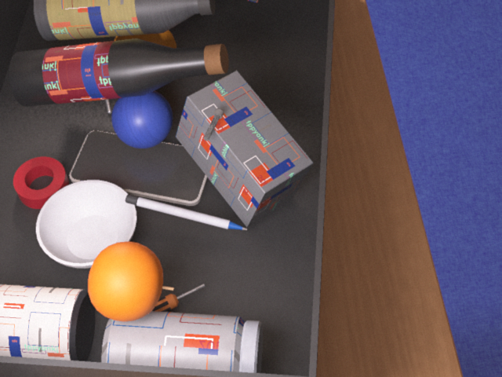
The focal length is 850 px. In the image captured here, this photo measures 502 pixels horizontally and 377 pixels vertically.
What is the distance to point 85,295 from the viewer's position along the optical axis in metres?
0.80

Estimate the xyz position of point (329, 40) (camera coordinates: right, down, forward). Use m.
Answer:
(0.075, -0.142, 0.821)

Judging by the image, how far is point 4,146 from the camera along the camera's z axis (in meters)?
0.98

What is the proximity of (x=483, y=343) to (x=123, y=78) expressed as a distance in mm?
967

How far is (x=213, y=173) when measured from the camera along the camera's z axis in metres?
0.89

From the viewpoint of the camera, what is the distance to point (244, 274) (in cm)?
87.3

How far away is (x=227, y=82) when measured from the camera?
87.4 cm

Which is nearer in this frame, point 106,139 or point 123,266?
point 123,266

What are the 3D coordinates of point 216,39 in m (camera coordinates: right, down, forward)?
(-0.043, -0.184, 1.057)

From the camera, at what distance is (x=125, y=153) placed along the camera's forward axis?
0.96m

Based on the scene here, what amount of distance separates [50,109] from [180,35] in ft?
0.61

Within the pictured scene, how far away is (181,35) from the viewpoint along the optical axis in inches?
41.88

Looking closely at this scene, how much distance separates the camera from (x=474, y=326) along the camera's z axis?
1.58m

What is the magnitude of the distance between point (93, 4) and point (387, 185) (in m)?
0.37

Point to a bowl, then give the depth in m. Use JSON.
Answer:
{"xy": [85, 222], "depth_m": 0.913}

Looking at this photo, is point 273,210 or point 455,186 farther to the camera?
point 455,186

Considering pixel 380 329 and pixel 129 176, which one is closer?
pixel 380 329

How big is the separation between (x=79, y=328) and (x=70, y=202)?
17.2cm
